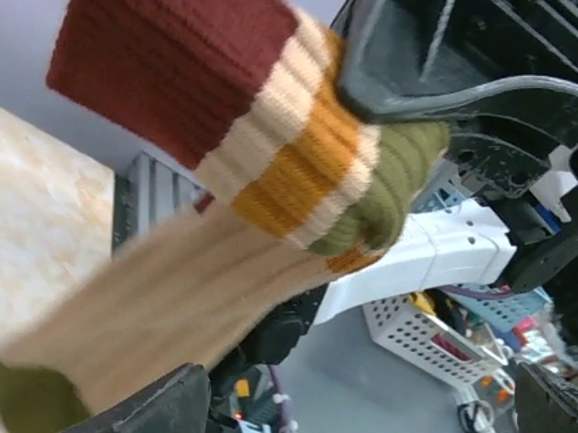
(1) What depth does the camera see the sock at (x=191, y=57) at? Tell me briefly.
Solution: Close to 4.7 inches.
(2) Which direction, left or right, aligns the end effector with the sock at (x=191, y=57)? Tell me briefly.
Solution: For the sock at (x=191, y=57), it's left.
